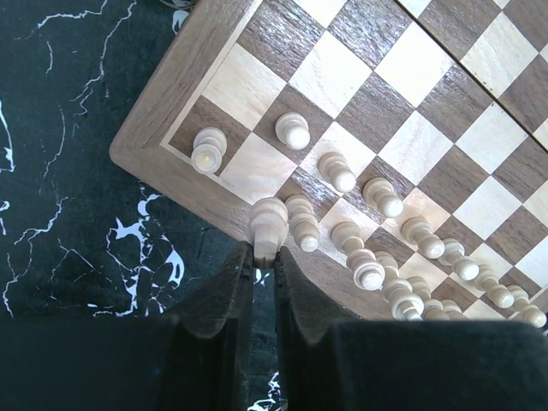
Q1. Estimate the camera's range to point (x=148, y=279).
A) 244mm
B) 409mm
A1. A

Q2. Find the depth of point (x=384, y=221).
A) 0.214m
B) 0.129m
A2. A

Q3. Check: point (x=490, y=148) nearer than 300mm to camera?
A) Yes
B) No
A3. A

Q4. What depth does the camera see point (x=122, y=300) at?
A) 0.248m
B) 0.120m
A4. A

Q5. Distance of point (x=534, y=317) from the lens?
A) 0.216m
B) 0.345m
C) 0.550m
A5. A

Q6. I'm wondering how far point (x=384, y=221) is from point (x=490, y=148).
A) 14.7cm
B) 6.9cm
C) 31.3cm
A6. B

